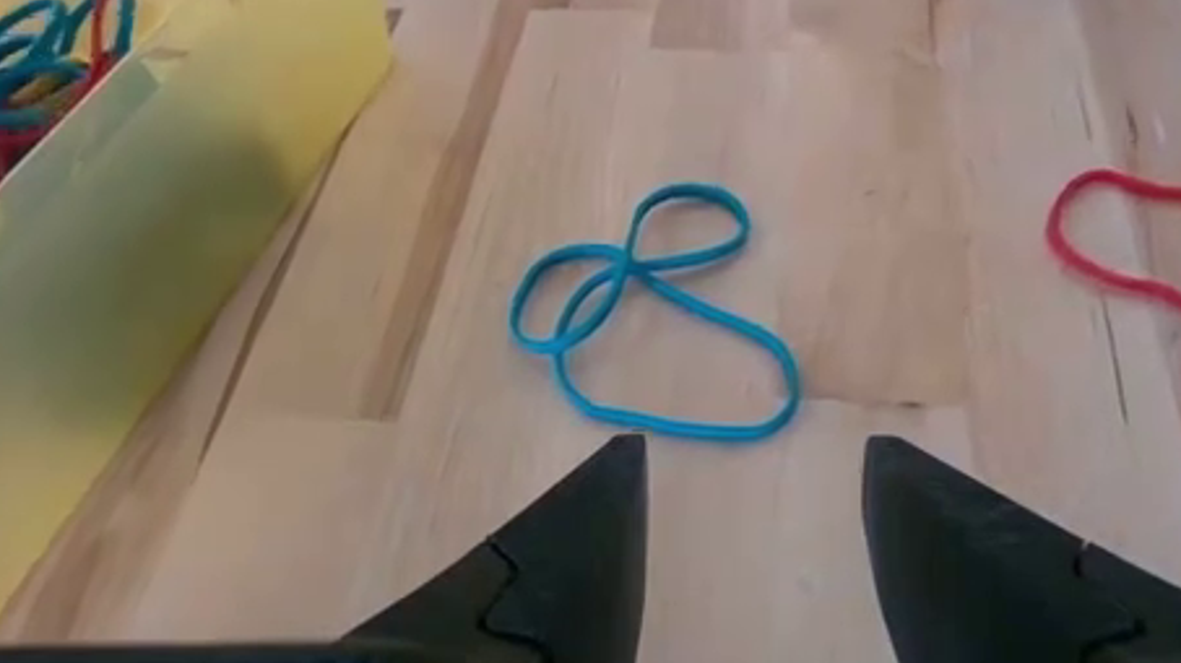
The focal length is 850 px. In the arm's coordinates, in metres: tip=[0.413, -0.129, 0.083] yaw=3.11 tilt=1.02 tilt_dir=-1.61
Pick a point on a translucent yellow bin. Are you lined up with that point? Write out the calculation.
Translucent yellow bin: pixel (11, 360)
Spot straight below the gripper: (732, 644)
Offset right in the image ≈ -0.140 m
Offset up in the image ≈ 0.044 m
Image right, in the arm's axes = (cos(yaw), sin(yaw)) = (cos(3.11), sin(3.11)) = (-1.000, 0.032)
Image up, in the arm's axes = (-sin(yaw), cos(yaw)) = (-0.032, -1.000)
Move = offset right × image right + offset up × image up = -0.140 × (-1.000, 0.032) + 0.044 × (-0.032, -1.000) = (0.139, -0.048) m
Target = tip + move = (0.413, -0.129) + (0.139, -0.048) = (0.552, -0.177) m
Length of the move = √(0.139² + (-0.048)²) = 0.147 m
Lined up (within 0.02 m)? 0.147 ≥ 0.02, so no
